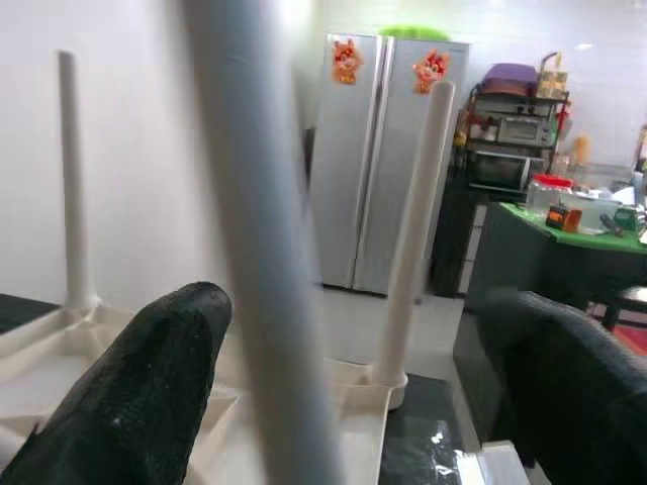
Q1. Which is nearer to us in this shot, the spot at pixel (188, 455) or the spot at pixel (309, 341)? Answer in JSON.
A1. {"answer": "spot at pixel (188, 455)"}

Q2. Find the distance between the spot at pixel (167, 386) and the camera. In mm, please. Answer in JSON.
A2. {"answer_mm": 67}

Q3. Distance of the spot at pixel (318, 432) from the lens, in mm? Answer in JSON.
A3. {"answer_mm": 109}

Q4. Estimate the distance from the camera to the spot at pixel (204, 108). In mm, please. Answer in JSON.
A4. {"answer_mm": 87}

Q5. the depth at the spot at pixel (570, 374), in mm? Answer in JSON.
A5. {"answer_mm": 70}

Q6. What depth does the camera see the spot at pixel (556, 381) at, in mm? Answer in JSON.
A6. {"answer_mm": 73}

